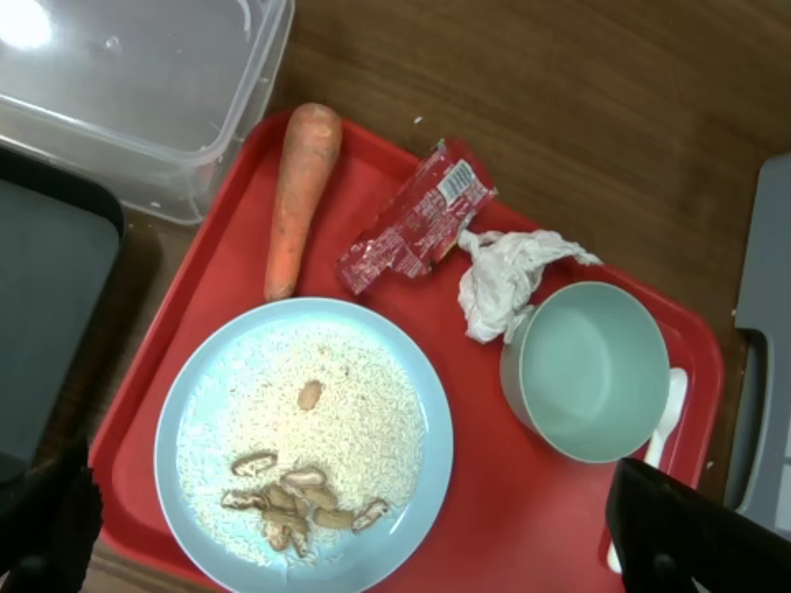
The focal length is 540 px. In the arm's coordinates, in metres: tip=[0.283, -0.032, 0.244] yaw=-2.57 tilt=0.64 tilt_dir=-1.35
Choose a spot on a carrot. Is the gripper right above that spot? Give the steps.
Carrot: at (313, 129)
Going straight down, the gripper lands at: (252, 404)
Offset right in the image ~ 0.029 m
Offset up in the image ~ 0.169 m
Image right, in the arm's axes = (cos(yaw), sin(yaw)) = (cos(-2.57), sin(-2.57)) = (-0.841, -0.541)
Image up, in the arm's axes = (-sin(yaw), cos(yaw)) = (0.541, -0.841)
Move = offset right * image right + offset up * image up = 0.029 * (-0.841, -0.541) + 0.169 * (0.541, -0.841) = (0.067, -0.158) m
Goal = tip + move = (0.283, -0.032) + (0.067, -0.158) = (0.350, -0.190) m
Distance to move = sqrt(0.067**2 + (-0.158)**2) = 0.172 m
Lined up (within 0.02 m)? 0.172 >= 0.02, so no
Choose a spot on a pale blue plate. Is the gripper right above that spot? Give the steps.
Pale blue plate: at (376, 550)
Going straight down, the gripper lands at: (252, 404)
Offset right in the image ~ 0.081 m
Offset up in the image ~ -0.092 m
Image right, in the arm's axes = (cos(yaw), sin(yaw)) = (cos(-2.57), sin(-2.57)) = (-0.841, -0.541)
Image up, in the arm's axes = (-sin(yaw), cos(yaw)) = (0.541, -0.841)
Move = offset right * image right + offset up * image up = 0.081 * (-0.841, -0.541) + (-0.092) * (0.541, -0.841) = (-0.118, 0.034) m
Goal = tip + move = (0.283, -0.032) + (-0.118, 0.034) = (0.165, 0.002) m
Distance to move = sqrt((-0.118)**2 + 0.034**2) = 0.123 m
Lined up (within 0.02 m)? 0.123 >= 0.02, so no
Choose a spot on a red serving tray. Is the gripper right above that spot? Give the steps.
Red serving tray: at (519, 536)
Going straight down, the gripper lands at: (252, 404)
Offset right in the image ~ 0.190 m
Offset up in the image ~ -0.093 m
Image right, in the arm's axes = (cos(yaw), sin(yaw)) = (cos(-2.57), sin(-2.57)) = (-0.841, -0.541)
Image up, in the arm's axes = (-sin(yaw), cos(yaw)) = (0.541, -0.841)
Move = offset right * image right + offset up * image up = 0.190 * (-0.841, -0.541) + (-0.093) * (0.541, -0.841) = (-0.210, -0.025) m
Goal = tip + move = (0.283, -0.032) + (-0.210, -0.025) = (0.073, -0.057) m
Distance to move = sqrt((-0.210)**2 + (-0.025)**2) = 0.211 m
Lined up (within 0.02 m)? 0.211 >= 0.02, so no
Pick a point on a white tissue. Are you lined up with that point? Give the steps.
White tissue: at (511, 256)
Going straight down, the gripper lands at: (252, 404)
Offset right in the image ~ 0.169 m
Offset up in the image ~ 0.100 m
Image right, in the arm's axes = (cos(yaw), sin(yaw)) = (cos(-2.57), sin(-2.57)) = (-0.841, -0.541)
Image up, in the arm's axes = (-sin(yaw), cos(yaw)) = (0.541, -0.841)
Move = offset right * image right + offset up * image up = 0.169 * (-0.841, -0.541) + 0.100 * (0.541, -0.841) = (-0.088, -0.176) m
Goal = tip + move = (0.283, -0.032) + (-0.088, -0.176) = (0.195, -0.208) m
Distance to move = sqrt((-0.088)**2 + (-0.176)**2) = 0.197 m
Lined up (within 0.02 m)? 0.197 >= 0.02, so no
